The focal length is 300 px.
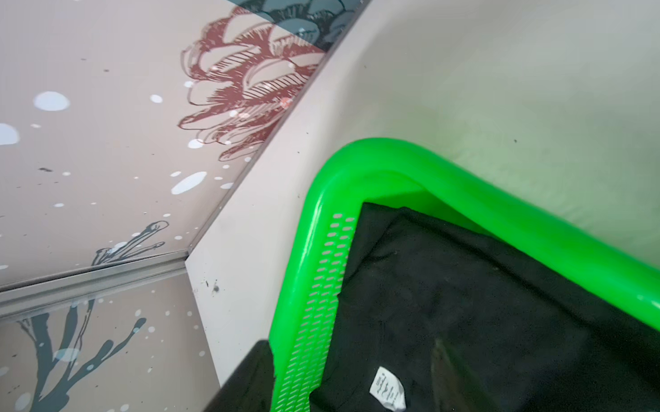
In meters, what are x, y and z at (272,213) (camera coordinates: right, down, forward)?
(-0.074, 0.008, 0.405)

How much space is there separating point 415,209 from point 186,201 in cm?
41.7

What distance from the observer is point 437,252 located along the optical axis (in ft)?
0.642

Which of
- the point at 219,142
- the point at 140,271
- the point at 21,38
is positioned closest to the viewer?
the point at 21,38

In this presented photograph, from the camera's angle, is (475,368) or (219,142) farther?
(219,142)

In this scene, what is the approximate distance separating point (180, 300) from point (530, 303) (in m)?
0.658

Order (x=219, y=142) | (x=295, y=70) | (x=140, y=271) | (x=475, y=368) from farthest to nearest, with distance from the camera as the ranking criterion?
1. (x=140, y=271)
2. (x=219, y=142)
3. (x=295, y=70)
4. (x=475, y=368)

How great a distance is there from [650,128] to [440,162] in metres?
0.124

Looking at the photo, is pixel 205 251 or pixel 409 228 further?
pixel 205 251

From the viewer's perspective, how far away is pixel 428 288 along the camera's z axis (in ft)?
0.678

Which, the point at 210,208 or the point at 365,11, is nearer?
the point at 365,11

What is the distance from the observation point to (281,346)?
25.1 cm

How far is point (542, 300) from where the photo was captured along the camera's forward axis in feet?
0.527

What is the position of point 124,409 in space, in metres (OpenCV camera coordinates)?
(-0.337, 0.312, 0.545)

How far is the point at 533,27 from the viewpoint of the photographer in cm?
17.9

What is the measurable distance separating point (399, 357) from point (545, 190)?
0.503ft

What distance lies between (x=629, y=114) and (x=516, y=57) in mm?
71

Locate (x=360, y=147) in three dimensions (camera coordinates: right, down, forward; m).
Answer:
(0.018, -0.031, 0.168)

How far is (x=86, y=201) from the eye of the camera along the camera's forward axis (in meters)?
0.416

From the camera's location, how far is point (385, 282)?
0.729ft

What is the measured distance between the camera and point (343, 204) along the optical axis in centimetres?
19.9

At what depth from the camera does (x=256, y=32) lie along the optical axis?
0.987 ft
